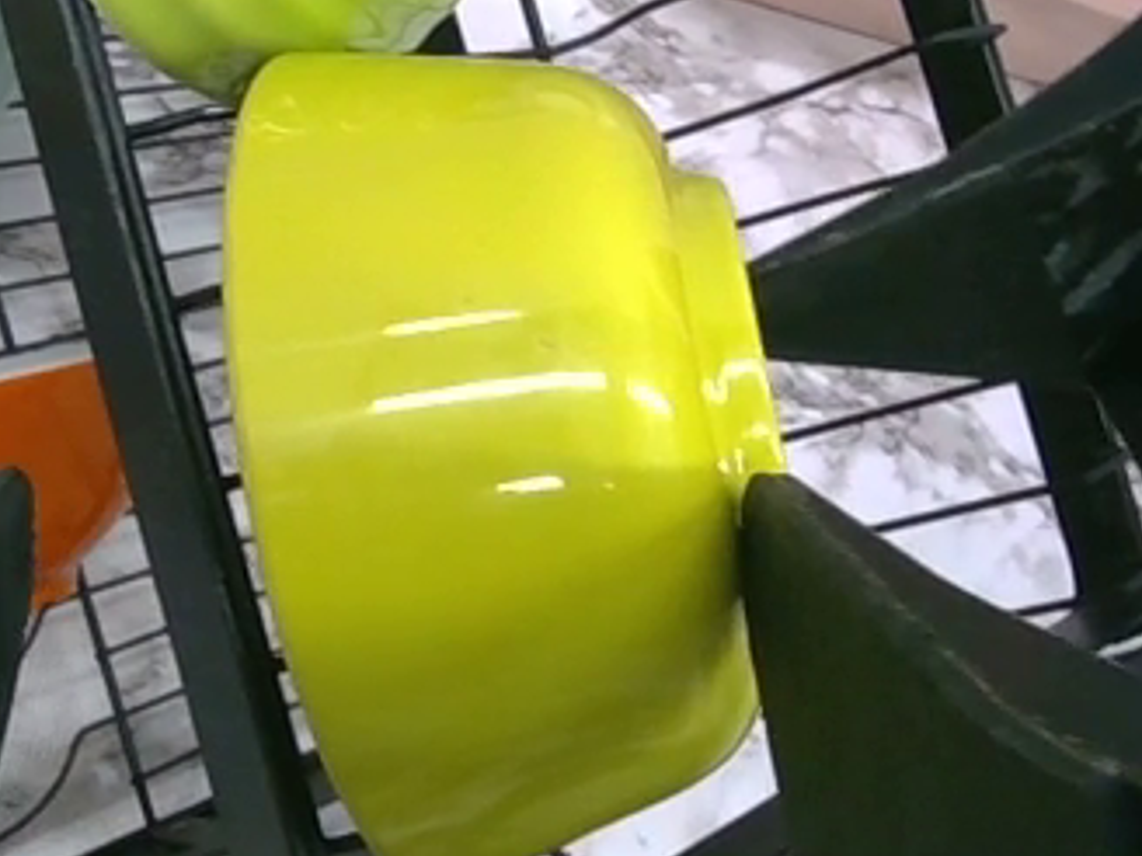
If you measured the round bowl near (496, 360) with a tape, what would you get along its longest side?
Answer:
9.4 cm
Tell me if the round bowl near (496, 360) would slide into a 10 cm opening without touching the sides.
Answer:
yes
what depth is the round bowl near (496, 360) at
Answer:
14.1 cm
